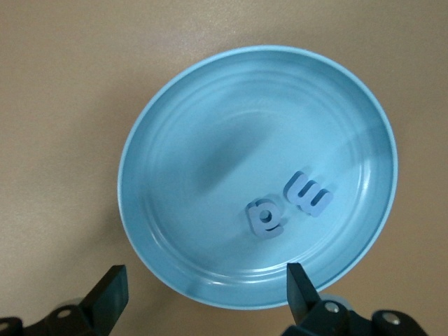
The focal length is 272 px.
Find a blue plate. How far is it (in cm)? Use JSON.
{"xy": [150, 216], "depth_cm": 20.2}
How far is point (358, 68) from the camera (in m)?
0.194
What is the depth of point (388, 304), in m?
0.264
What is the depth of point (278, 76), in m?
0.182
